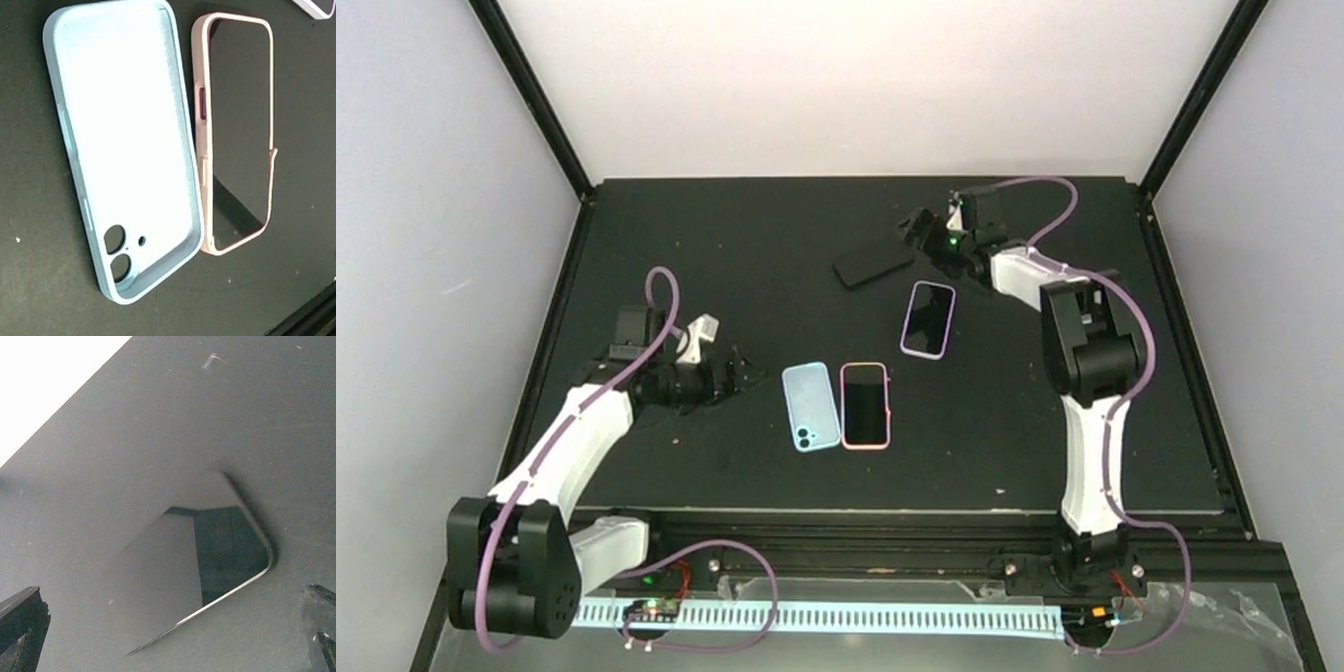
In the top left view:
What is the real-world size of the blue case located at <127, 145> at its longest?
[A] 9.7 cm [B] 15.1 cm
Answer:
B
